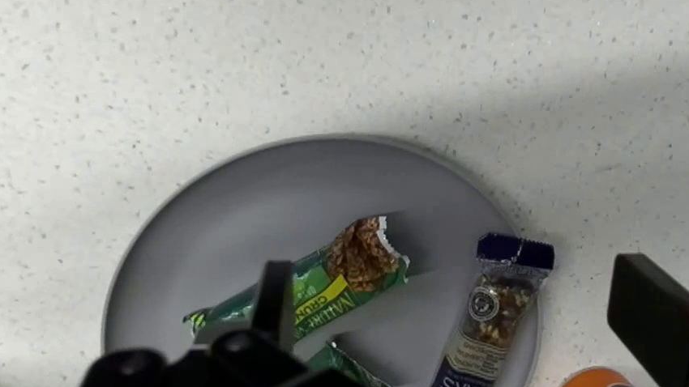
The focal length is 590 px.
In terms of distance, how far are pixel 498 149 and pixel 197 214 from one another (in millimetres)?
178

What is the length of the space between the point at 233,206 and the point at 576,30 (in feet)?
0.711

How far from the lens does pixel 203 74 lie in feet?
1.041

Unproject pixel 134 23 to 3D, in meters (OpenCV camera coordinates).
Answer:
(-0.108, -0.087, 0.306)

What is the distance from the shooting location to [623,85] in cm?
34.7

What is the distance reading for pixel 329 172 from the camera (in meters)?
0.335

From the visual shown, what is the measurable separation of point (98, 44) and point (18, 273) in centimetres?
13.9

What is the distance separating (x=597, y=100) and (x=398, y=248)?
145 mm

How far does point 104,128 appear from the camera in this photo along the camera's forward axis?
1.046ft

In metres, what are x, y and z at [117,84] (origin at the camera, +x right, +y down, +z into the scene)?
(-0.120, -0.057, 0.314)

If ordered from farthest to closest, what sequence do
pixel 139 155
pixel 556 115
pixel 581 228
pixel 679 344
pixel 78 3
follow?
pixel 581 228, pixel 556 115, pixel 139 155, pixel 78 3, pixel 679 344

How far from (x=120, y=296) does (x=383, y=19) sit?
0.212 meters

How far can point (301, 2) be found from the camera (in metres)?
0.314

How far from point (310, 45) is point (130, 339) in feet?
0.653

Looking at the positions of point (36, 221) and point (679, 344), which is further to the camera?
point (36, 221)

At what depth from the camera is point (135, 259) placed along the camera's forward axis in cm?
32.8

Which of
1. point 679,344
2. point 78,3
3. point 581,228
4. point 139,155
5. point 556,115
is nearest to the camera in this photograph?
point 679,344

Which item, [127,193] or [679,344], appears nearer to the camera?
[679,344]

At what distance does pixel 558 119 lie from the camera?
349 millimetres

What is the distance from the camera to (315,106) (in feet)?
1.081

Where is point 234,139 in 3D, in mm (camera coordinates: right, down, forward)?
(-61, -30, 329)

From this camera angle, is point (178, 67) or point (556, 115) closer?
point (178, 67)

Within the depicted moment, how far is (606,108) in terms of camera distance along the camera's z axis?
350 millimetres
